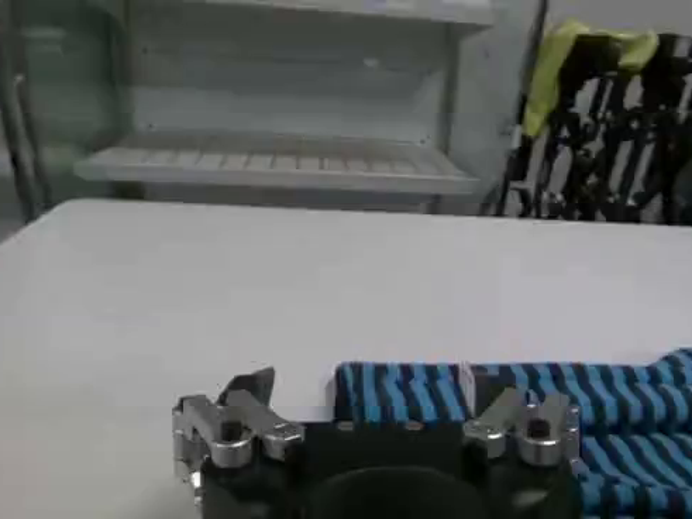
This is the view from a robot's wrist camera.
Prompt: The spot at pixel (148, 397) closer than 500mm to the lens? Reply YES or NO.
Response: YES

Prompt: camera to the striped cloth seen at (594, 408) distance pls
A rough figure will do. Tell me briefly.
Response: Roughly 283mm.

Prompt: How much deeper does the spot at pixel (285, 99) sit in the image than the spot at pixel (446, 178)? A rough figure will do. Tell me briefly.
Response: Approximately 242mm.

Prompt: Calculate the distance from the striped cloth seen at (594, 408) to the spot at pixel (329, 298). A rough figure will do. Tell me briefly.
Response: approx 225mm

